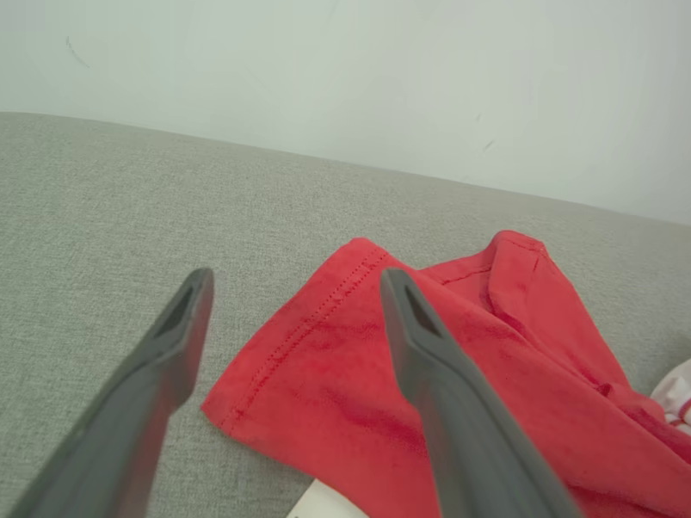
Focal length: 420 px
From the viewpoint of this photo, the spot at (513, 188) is 66.3 centimeters away.
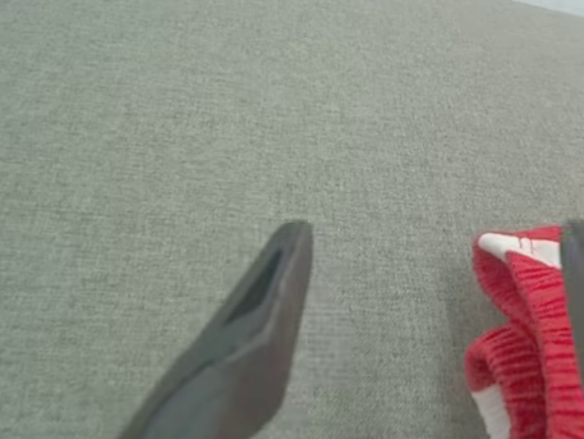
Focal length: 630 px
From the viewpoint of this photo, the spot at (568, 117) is 27.9 centimeters away.
